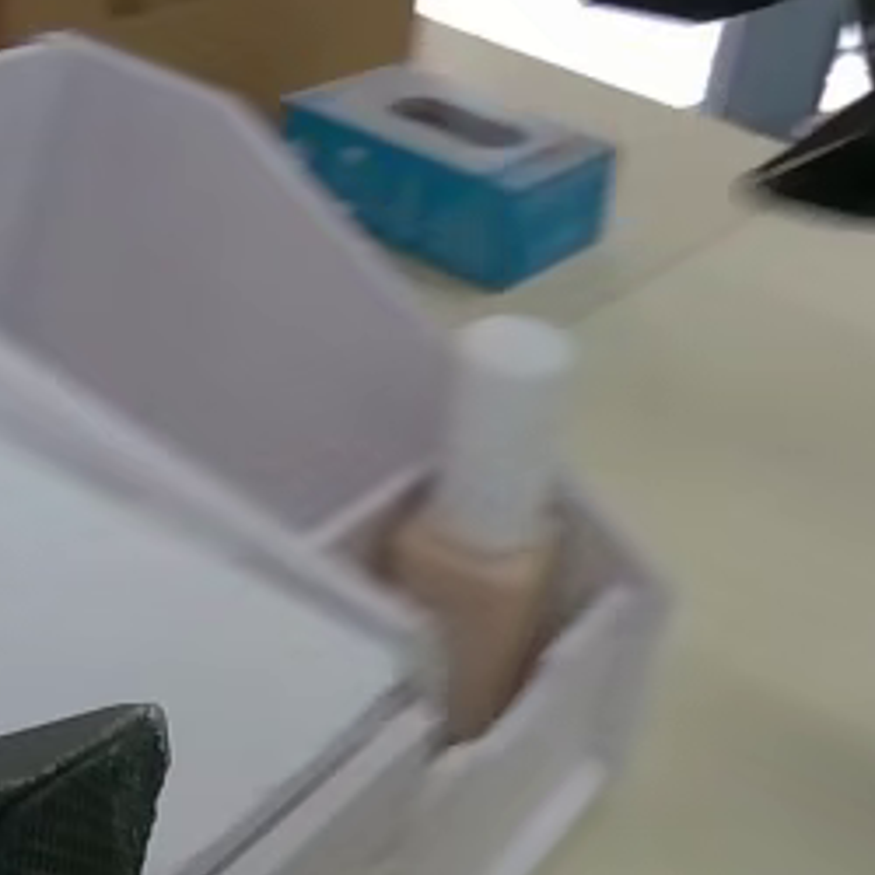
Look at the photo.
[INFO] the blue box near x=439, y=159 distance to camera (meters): 0.55
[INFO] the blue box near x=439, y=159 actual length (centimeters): 14
